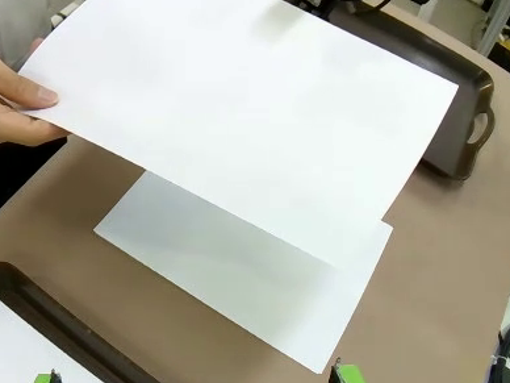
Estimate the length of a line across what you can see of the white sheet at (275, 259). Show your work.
Physical size ~ 30.1 cm
Endpoints: (134, 185), (358, 302)
Size in the image = sqrt((358 - 134)**2 + (302 - 185)**2) = 253 px
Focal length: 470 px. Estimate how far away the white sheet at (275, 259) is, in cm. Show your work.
Depth = focal length * physical size / size in the image = 470 * 30.1 / 253 = 55.9 cm
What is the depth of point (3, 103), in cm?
33.2
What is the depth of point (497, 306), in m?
0.527
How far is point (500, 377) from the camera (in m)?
0.615
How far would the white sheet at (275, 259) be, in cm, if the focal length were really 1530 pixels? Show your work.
Depth = focal length * physical size / size in the image = 1530 * 30.1 / 253 = 182.0 cm
